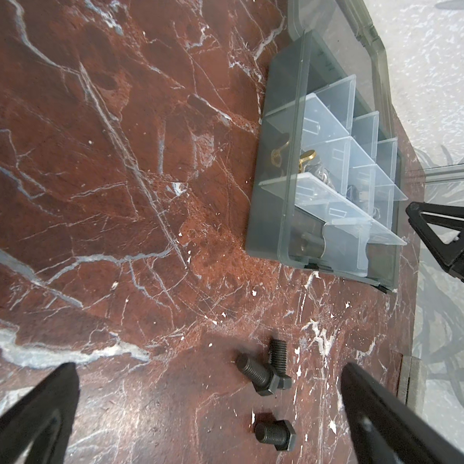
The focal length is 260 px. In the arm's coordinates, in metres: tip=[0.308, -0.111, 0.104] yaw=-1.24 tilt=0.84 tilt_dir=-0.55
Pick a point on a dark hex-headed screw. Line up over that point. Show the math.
Dark hex-headed screw: at (276, 434)
Spot straight below the gripper: (110, 320)
Gap right in the picture ≈ 0.154 m
Gap up in the picture ≈ -0.128 m
Picture right, in the arm's axes = (cos(yaw), sin(yaw)) = (cos(-1.24), sin(-1.24)) = (0.325, -0.946)
Picture up, in the arm's axes = (-sin(yaw), cos(yaw)) = (0.946, 0.325)
Move = gap right * picture right + gap up * picture up = 0.154 * (0.325, -0.946) + (-0.128) * (0.946, 0.325) = (-0.071, -0.187) m
Target = tip + move = (0.308, -0.111) + (-0.071, -0.187) = (0.237, -0.298) m
Length of the move = sqrt((-0.071)^2 + (-0.187)^2) = 0.200 m
Already lined up (within 0.02 m)? 0.200 >= 0.02, so no
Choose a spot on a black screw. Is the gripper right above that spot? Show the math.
Black screw: at (279, 348)
Spot straight below the gripper: (110, 320)
Gap right in the picture ≈ 0.162 m
Gap up in the picture ≈ -0.055 m
Picture right, in the arm's axes = (cos(yaw), sin(yaw)) = (cos(-1.24), sin(-1.24)) = (0.325, -0.946)
Picture up, in the arm's axes = (-sin(yaw), cos(yaw)) = (0.946, 0.325)
Move = gap right * picture right + gap up * picture up = 0.162 * (0.325, -0.946) + (-0.055) * (0.946, 0.325) = (0.001, -0.171) m
Target = tip + move = (0.308, -0.111) + (0.001, -0.171) = (0.309, -0.282) m
Length of the move = sqrt(0.001^2 + (-0.171)^2) = 0.171 m
Lined up (within 0.02 m)? 0.171 >= 0.02, so no
